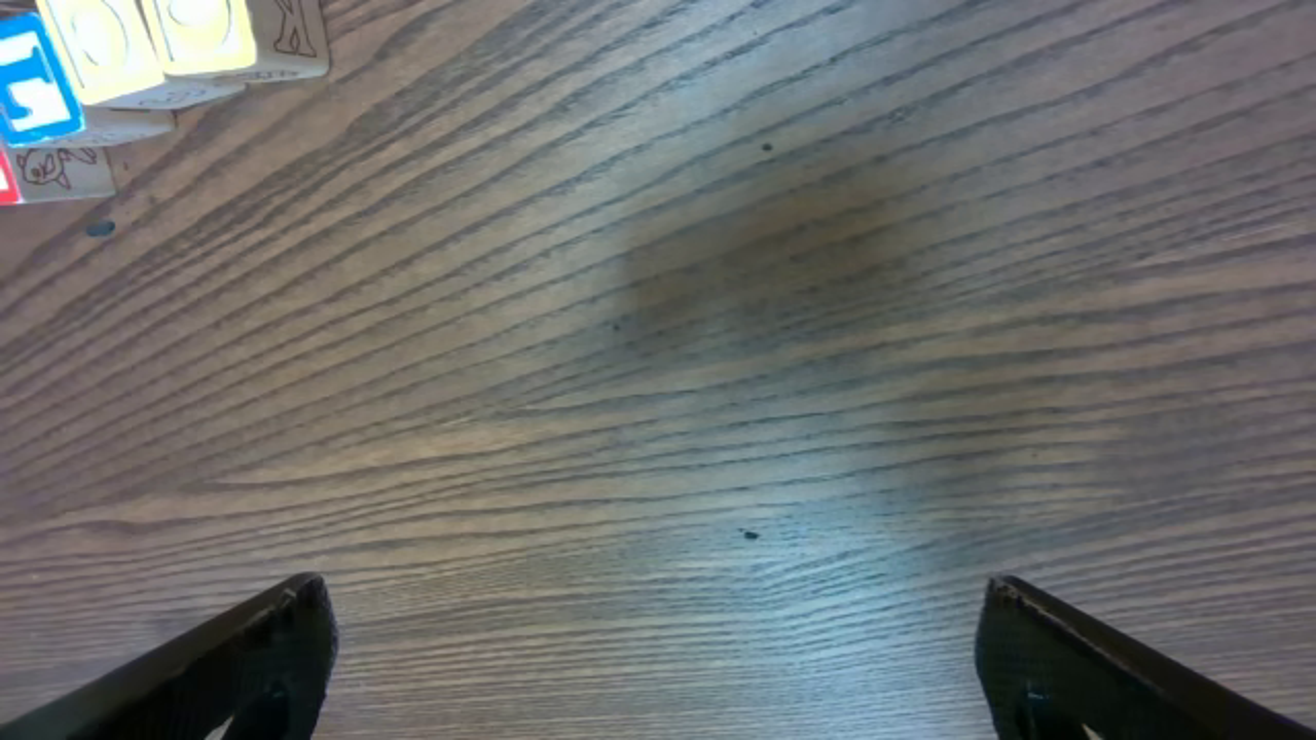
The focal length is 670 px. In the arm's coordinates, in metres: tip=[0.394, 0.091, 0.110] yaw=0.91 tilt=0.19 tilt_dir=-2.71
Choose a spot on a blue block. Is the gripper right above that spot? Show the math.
Blue block: at (38, 103)
Where the gripper would land: (717, 356)
Offset right in the image ≈ -0.190 m
Offset up in the image ≈ 0.072 m
Image right, in the arm's axes = (cos(yaw), sin(yaw)) = (cos(0.91), sin(0.91)) = (0.614, 0.790)
Image up, in the arm's axes = (-sin(yaw), cos(yaw)) = (-0.790, 0.614)
Move = offset right × image right + offset up × image up = -0.190 × (0.614, 0.790) + 0.072 × (-0.790, 0.614) = (-0.174, -0.106) m
Target = tip + move = (0.394, 0.091) + (-0.174, -0.106) = (0.220, -0.015) m
Length of the move = √((-0.174)² + (-0.106)²) = 0.204 m
Lined up (within 0.02 m)? 0.204 ≥ 0.02, so no
